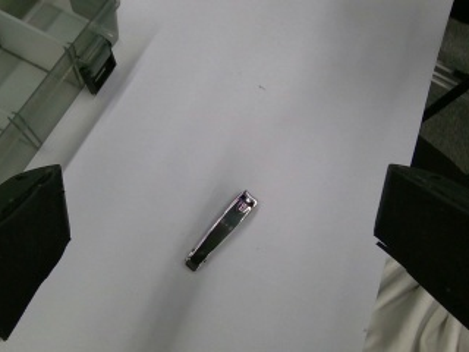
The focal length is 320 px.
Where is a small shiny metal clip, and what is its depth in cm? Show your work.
Pixel: (244, 203)
Edge pixels: (188, 266), (252, 195)
Span in the image = sqrt((252 - 188)^2 + (266 - 195)^2) = 96 px
Actual span ≈ 5.6 cm
Distance = focal length * actual span / span in the image = 320 * 5.6 / 96 = 18.7 cm
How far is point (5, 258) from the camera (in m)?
0.063
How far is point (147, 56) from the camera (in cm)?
22.4
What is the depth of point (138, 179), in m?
0.197
